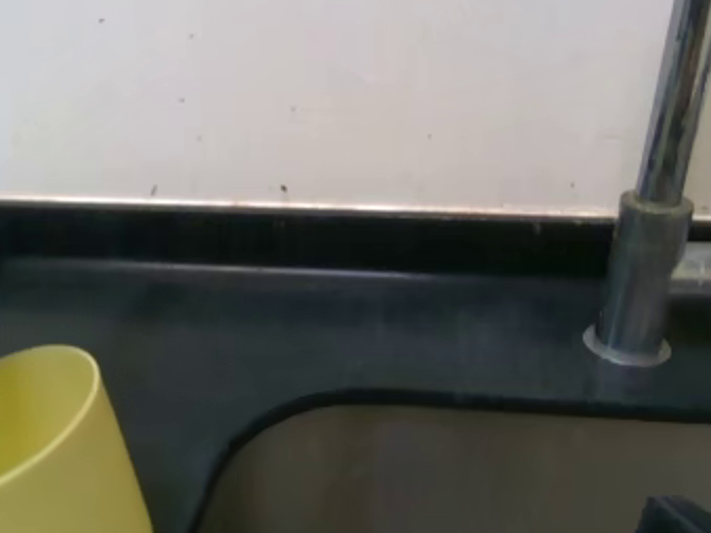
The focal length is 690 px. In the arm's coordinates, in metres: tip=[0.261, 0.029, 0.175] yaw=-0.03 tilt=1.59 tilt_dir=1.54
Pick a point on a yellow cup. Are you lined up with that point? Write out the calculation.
Yellow cup: at (38, 401)
Spot straight below the gripper: below the image
Gap right in the image ≈ -0.115 m
Gap up in the image ≈ 0.149 m
Image right, in the arm's axes = (cos(yaw), sin(yaw)) = (cos(-0.03), sin(-0.03)) = (1.000, -0.030)
Image up, in the arm's axes = (-sin(yaw), cos(yaw)) = (0.030, 1.000)
Move = gap right × image right + gap up × image up = -0.115 × (1.000, -0.030) + 0.149 × (0.030, 1.000) = (-0.111, 0.152) m
New position = tip + move = (0.261, 0.029) + (-0.111, 0.152) = (0.150, 0.181) m
Distance to move = √((-0.111)² + 0.152²) = 0.188 m
Lined up (within 0.02 m)? 0.188 ≥ 0.02, so no
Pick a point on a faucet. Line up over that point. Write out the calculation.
Faucet: at (663, 267)
Spot straight below the gripper: below the image
Gap right in the image ≈ 0.192 m
Gap up in the image ≈ 0.270 m
Image right, in the arm's axes = (cos(yaw), sin(yaw)) = (cos(-0.03), sin(-0.03)) = (1.000, -0.030)
Image up, in the arm's axes = (-sin(yaw), cos(yaw)) = (0.030, 1.000)
Move = gap right × image right + gap up × image up = 0.192 × (1.000, -0.030) + 0.270 × (0.030, 1.000) = (0.200, 0.264) m
New position = tip + move = (0.261, 0.029) + (0.200, 0.264) = (0.461, 0.293) m
Distance to move = √(0.200² + 0.264²) = 0.331 m
Lined up before moving (within 0.02 m)? 0.331 ≥ 0.02, so no
